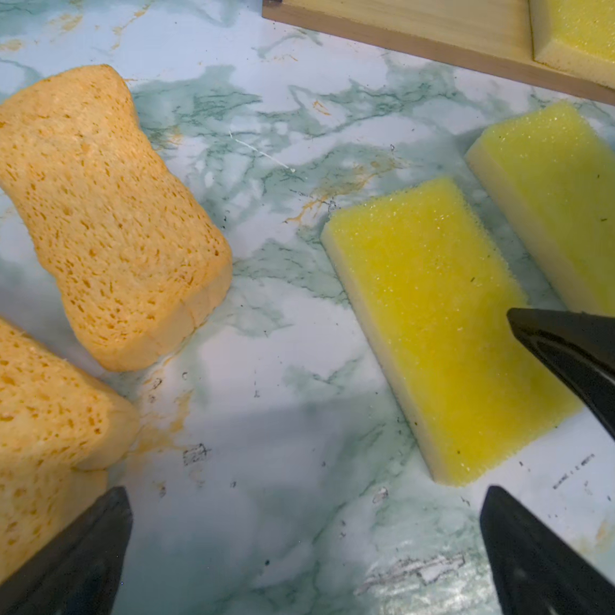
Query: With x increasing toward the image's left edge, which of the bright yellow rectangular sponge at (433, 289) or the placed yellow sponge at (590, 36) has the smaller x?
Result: The placed yellow sponge.
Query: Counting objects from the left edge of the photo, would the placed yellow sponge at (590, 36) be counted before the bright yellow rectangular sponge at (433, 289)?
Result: No.
